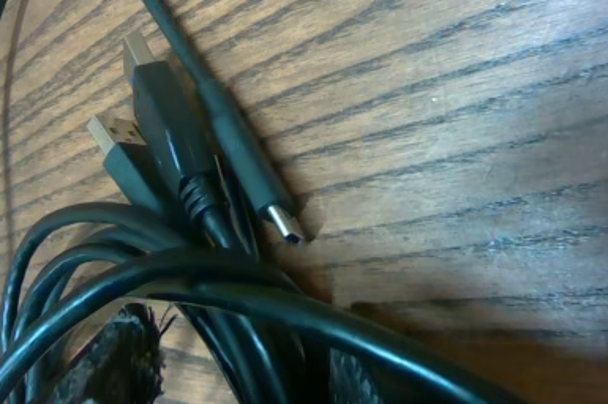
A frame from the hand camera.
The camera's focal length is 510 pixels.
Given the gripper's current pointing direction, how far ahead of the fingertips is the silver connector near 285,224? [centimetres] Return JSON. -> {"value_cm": 1.4}
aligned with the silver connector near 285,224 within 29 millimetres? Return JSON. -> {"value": true}
